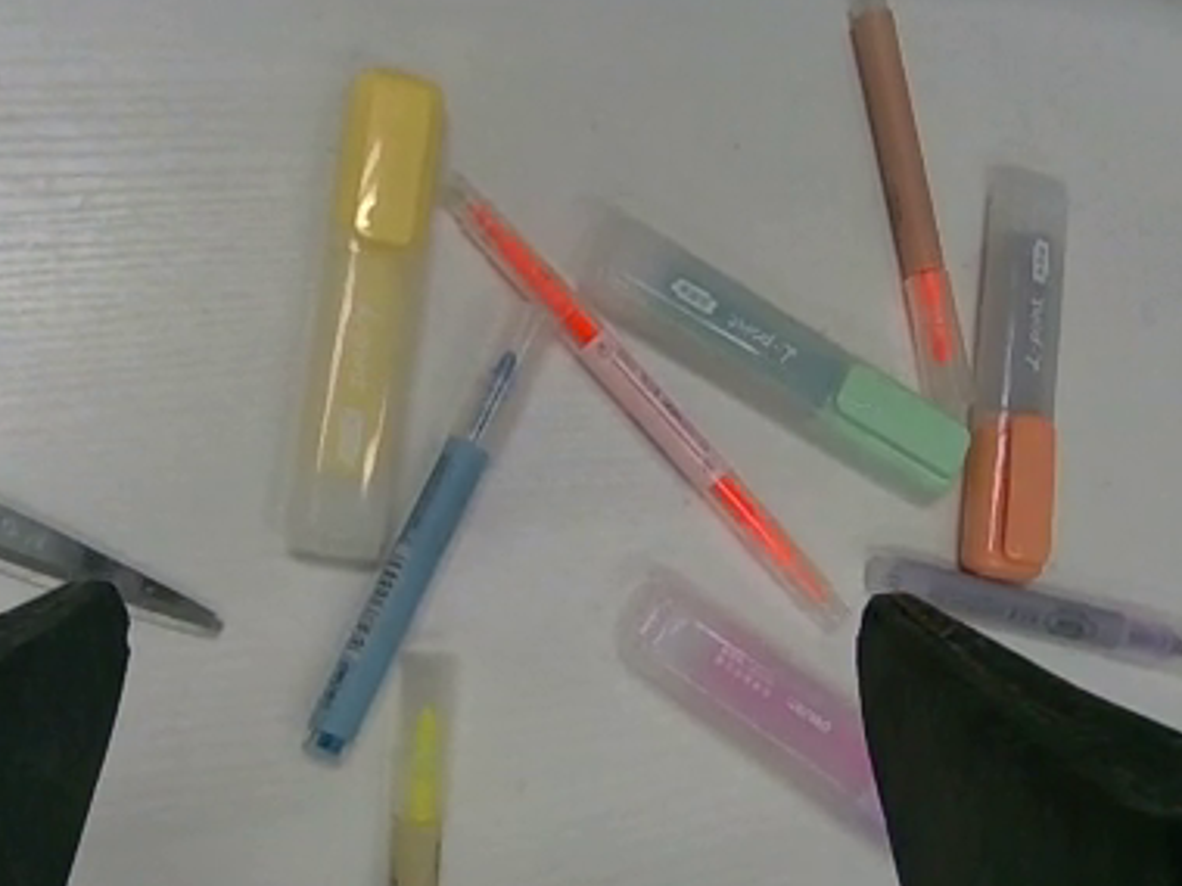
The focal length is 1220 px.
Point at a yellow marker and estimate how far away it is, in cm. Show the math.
Position in the image: (393, 141)
Edges: (335, 557), (400, 73)
Size in the image = sqrt((400 - 335)**2 + (557 - 73)**2) = 488 px
Real size ~ 11.5 cm
Depth = focal length * real size / size in the image = 1220 * 11.5 / 488 = 28.8 cm
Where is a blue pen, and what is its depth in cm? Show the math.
Position in the image: (412, 561)
Edges: (321, 753), (532, 309)
Size in the image = sqrt((532 - 321)**2 + (753 - 309)**2) = 492 px
Real size ~ 11.9 cm
Depth = focal length * real size / size in the image = 1220 * 11.9 / 492 = 29.5 cm
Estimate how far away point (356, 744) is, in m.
0.282
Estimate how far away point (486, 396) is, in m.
0.300
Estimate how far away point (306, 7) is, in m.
0.297
